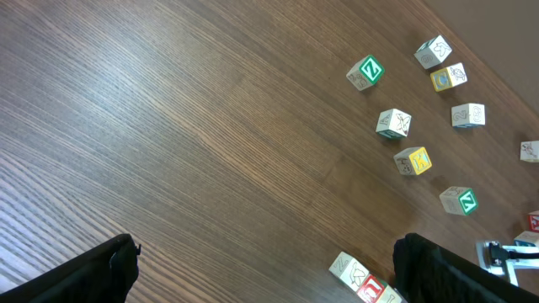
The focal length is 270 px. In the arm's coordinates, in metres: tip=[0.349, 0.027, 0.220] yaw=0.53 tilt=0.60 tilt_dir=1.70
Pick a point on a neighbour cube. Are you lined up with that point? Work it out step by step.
Neighbour cube: at (434, 50)
Going straight down, the gripper lands at: (215, 198)
Error right in the picture ≈ 0.297 m
Error up in the picture ≈ 0.208 m
Picture right, in the arm's axes = (cos(yaw), sin(yaw)) = (cos(0.53), sin(0.53)) = (0.863, 0.506)
Picture up, in the arm's axes = (-sin(yaw), cos(yaw)) = (-0.506, 0.863)
Move = error right × picture right + error up × picture up = 0.297 × (0.863, 0.506) + 0.208 × (-0.506, 0.863) = (0.151, 0.330) m
New position = tip + move = (0.349, 0.027) + (0.151, 0.330) = (0.500, 0.357) m
Distance to move = √(0.151² + 0.330²) = 0.363 m
Lined up (within 0.02 m)? 0.363 ≥ 0.02, so no
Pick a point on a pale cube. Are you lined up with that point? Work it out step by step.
Pale cube: at (393, 120)
Going straight down, the gripper lands at: (215, 198)
Error right in the picture ≈ 0.224 m
Error up in the picture ≈ 0.102 m
Picture right, in the arm's axes = (cos(yaw), sin(yaw)) = (cos(0.53), sin(0.53)) = (0.863, 0.506)
Picture up, in the arm's axes = (-sin(yaw), cos(yaw)) = (-0.506, 0.863)
Move = error right × picture right + error up × picture up = 0.224 × (0.863, 0.506) + 0.102 × (-0.506, 0.863) = (0.142, 0.201) m
New position = tip + move = (0.349, 0.027) + (0.142, 0.201) = (0.491, 0.228) m
Distance to move = √(0.142² + 0.201²) = 0.246 m
Lined up (within 0.02 m)? 0.246 ≥ 0.02, so no
